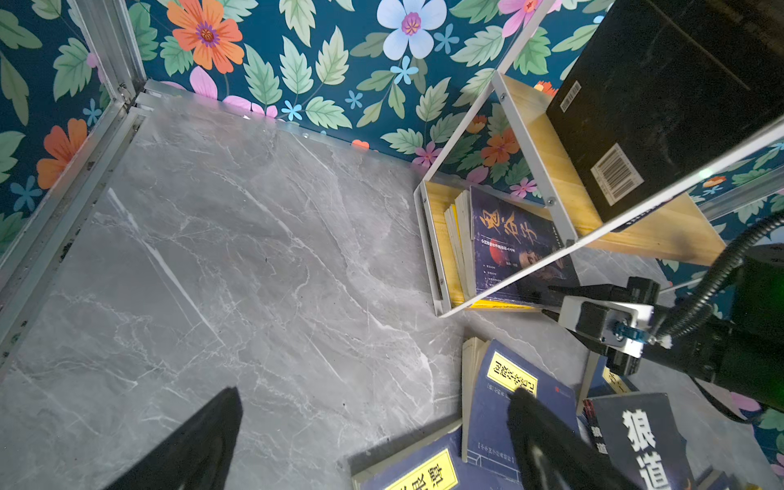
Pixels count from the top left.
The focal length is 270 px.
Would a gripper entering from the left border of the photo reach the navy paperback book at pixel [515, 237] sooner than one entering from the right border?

No

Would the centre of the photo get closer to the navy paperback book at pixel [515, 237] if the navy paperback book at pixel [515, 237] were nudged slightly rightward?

No

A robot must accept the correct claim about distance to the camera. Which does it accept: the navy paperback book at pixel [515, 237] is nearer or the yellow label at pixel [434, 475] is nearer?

The yellow label is nearer

